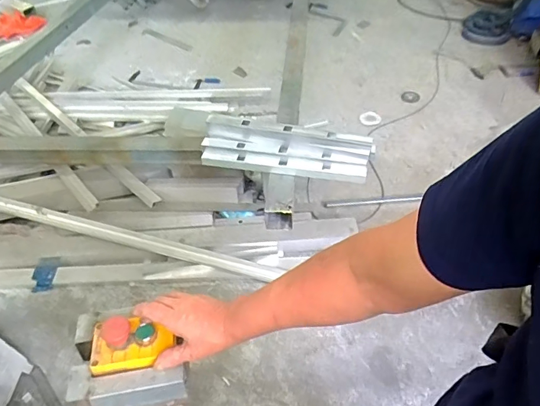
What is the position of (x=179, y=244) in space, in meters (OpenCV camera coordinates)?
(-0.335, 0.153, 1.621)

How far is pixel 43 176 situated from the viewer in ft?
5.969

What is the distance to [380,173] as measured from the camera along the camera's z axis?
6.303ft

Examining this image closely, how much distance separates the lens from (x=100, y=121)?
214.9 cm

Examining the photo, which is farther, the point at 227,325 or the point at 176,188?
the point at 176,188

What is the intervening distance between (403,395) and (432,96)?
168.2cm

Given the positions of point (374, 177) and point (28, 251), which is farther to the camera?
point (374, 177)

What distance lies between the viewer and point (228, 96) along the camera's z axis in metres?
2.274

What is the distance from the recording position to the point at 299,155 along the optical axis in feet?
4.245

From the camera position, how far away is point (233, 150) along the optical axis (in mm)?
1333

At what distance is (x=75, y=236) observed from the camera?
5.387 ft

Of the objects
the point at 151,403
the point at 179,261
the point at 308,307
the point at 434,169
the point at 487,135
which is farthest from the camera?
the point at 487,135

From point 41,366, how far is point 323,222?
1091mm

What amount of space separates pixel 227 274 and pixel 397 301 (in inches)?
48.24

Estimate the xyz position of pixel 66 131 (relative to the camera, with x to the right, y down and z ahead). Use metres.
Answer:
(-0.919, -0.321, 1.968)

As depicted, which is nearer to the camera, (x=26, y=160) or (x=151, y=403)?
(x=151, y=403)

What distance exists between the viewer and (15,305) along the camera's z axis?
159.1cm

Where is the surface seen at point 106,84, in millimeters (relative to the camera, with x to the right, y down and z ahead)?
(-963, -693, 2563)

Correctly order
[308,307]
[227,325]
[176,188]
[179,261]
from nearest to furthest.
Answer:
[308,307]
[227,325]
[179,261]
[176,188]

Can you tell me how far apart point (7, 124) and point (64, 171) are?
1.743 feet

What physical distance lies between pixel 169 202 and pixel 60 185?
19.95 inches

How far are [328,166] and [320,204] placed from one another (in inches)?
24.15

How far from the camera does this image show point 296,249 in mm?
1680
